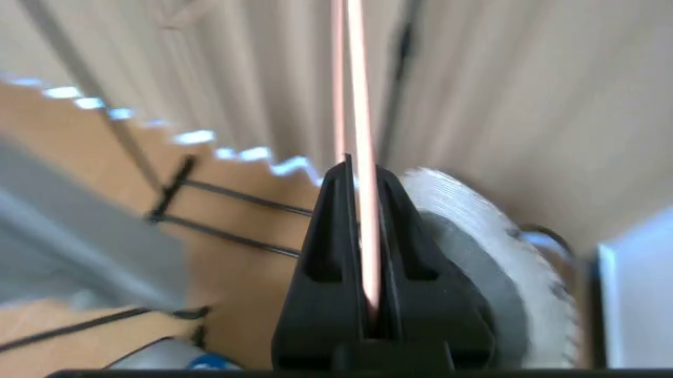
Point x=513, y=78 and point x=552, y=24 differ in depth, and the closer of them is point x=552, y=24.
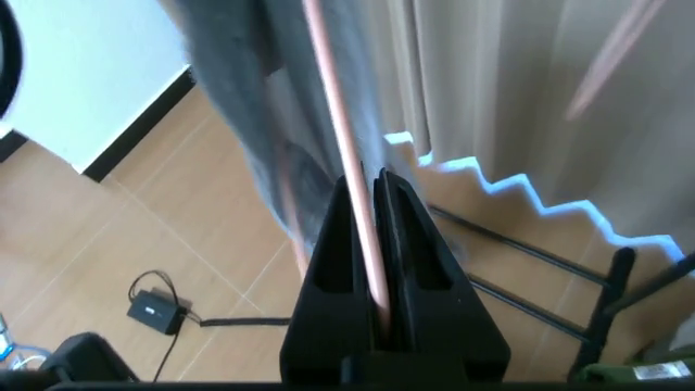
Point x=483, y=231 and point x=481, y=118 differ in depth, and the closer of them is point x=481, y=118.
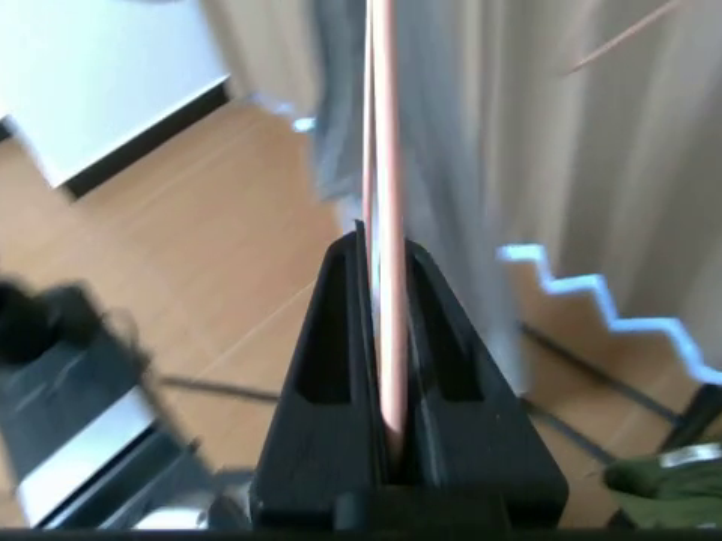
Point x=154, y=337 and point x=673, y=160 differ in depth, and the closer of them is point x=673, y=160.
